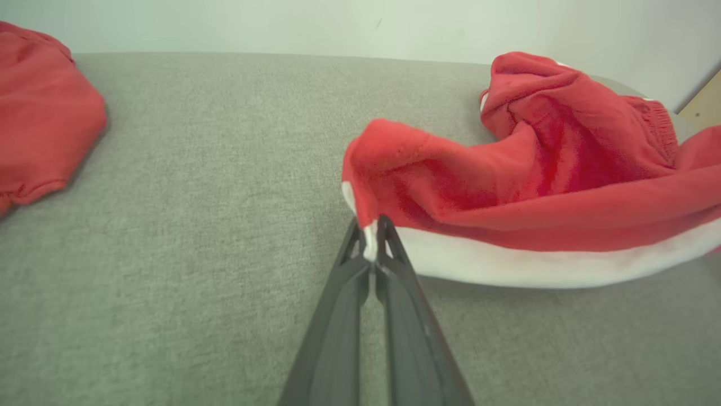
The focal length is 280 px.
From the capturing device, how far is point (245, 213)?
0.141 metres

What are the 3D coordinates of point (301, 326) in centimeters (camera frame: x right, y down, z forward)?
(-2.5, 4.6, 11.3)

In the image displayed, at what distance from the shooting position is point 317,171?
0.551 ft

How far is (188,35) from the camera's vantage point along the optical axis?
1.355ft

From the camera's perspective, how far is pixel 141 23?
38.4 cm

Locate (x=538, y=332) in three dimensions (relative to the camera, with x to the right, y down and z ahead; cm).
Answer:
(8.4, 5.6, 12.9)

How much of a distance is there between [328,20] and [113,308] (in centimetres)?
51.6

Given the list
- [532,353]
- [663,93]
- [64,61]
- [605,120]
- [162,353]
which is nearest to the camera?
[162,353]

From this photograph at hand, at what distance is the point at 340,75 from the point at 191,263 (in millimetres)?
231

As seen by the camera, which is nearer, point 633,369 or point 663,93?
point 633,369

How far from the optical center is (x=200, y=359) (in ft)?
0.327

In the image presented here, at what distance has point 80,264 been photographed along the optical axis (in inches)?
4.41

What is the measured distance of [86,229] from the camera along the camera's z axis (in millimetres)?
122

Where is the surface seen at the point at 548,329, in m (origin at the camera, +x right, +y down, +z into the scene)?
(0.091, 0.055, 0.131)

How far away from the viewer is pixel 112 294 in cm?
10.7

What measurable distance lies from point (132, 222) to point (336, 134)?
0.428 ft

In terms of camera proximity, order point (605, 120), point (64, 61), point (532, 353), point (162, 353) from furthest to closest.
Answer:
point (64, 61) > point (605, 120) > point (532, 353) > point (162, 353)

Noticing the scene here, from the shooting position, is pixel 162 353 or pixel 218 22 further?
pixel 218 22

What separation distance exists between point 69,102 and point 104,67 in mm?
115

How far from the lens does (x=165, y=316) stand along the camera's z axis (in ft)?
0.348

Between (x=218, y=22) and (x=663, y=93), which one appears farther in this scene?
(x=663, y=93)

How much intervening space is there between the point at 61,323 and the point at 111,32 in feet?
1.621

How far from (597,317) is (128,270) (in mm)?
227
